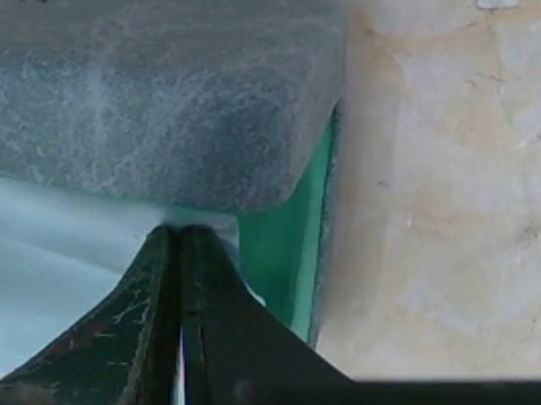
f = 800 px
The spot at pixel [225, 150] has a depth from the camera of 10.4 centimetres.
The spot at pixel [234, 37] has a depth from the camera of 12.3 centimetres.
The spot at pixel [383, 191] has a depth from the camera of 17.8 centimetres.
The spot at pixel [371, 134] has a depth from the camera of 17.6 centimetres.
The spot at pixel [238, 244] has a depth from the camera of 15.8 centimetres.
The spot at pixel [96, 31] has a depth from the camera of 12.1 centimetres.
